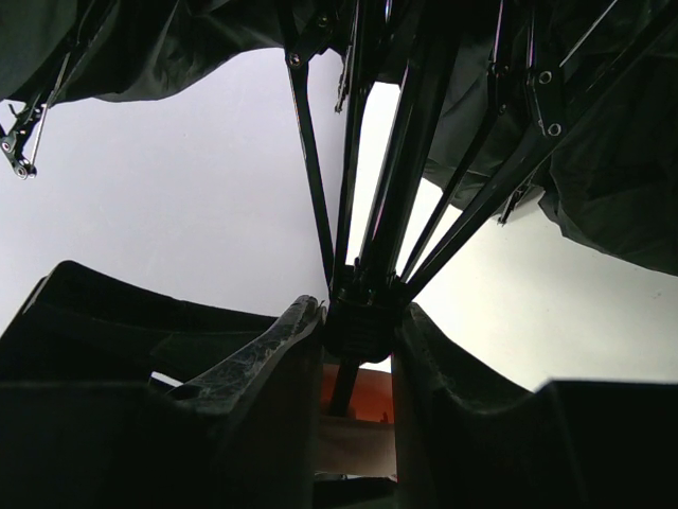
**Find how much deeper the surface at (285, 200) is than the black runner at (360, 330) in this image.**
Depth difference is 553 millimeters.

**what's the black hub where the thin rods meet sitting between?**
the two gripper fingers

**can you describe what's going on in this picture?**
a dark gripper is holding the middle of what looks like a partly open black umbrella, with its thin metal ribs spreading upward. dark fabric hangs in folds along the top, and behind it all is a plain pale background. there's also a patch of orange low down between the gripper fingers.

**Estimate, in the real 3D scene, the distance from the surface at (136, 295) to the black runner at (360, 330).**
About 96 millimeters.

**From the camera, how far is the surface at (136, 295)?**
Depth: 172 millimeters.

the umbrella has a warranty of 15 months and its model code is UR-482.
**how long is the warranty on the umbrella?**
the umbrella's warranty is 15 months.

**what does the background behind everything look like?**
a plain, pale greyish-white surface

